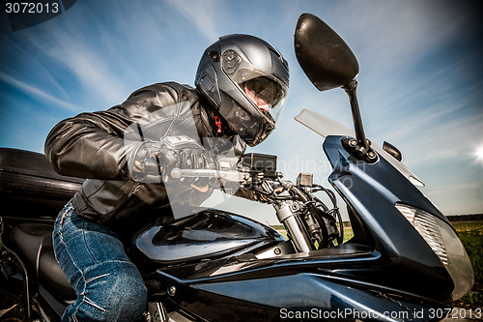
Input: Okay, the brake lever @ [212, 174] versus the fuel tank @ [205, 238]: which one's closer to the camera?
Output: The brake lever.
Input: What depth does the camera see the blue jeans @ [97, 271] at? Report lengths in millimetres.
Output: 800 millimetres.
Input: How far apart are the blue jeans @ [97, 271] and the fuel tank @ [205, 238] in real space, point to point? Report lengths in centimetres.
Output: 29.2 centimetres.
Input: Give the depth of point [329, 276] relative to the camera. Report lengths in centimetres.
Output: 57.8 centimetres.
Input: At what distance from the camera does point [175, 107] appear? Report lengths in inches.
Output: 39.1 inches.
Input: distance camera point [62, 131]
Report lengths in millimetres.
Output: 793 millimetres.
